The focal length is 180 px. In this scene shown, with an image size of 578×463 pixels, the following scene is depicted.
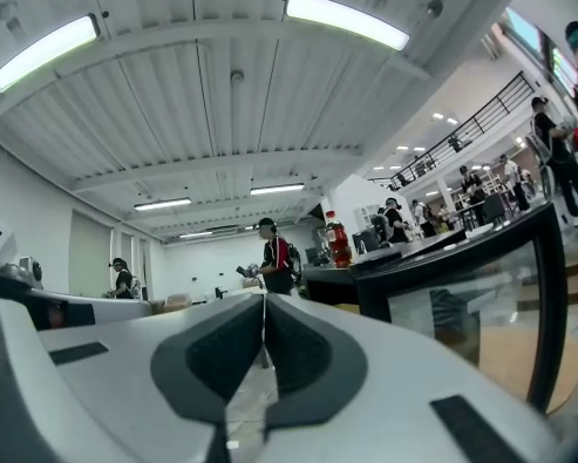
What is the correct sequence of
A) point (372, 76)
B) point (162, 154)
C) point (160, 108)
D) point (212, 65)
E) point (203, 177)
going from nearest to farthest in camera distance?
1. point (212, 65)
2. point (160, 108)
3. point (372, 76)
4. point (162, 154)
5. point (203, 177)

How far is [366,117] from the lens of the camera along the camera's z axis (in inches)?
96.37

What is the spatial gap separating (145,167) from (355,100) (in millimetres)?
3352

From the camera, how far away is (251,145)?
8.196ft

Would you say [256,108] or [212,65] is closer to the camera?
[212,65]

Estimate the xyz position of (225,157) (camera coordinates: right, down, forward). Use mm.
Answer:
(-1000, -1175, 2538)

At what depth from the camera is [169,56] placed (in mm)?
862

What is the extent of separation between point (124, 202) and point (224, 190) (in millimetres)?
2323

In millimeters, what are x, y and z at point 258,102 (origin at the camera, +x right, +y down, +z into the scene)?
(-324, -1514, 1729)

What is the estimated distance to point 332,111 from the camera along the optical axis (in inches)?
85.81

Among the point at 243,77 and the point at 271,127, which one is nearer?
the point at 243,77

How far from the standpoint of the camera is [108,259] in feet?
10.408

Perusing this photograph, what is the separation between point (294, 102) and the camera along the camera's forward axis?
1.874 metres

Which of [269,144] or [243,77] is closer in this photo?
[243,77]

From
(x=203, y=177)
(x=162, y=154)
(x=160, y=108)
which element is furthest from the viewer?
(x=203, y=177)

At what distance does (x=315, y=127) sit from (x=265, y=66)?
4.273ft

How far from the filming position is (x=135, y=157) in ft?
6.095

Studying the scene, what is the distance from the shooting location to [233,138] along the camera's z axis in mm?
2224

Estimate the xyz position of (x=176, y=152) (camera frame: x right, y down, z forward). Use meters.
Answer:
(-1.636, -1.128, 2.097)

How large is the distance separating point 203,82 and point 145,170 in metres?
1.764

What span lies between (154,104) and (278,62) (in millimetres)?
1405

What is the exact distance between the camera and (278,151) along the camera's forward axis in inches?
110.53

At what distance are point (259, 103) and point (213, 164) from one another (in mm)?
1218
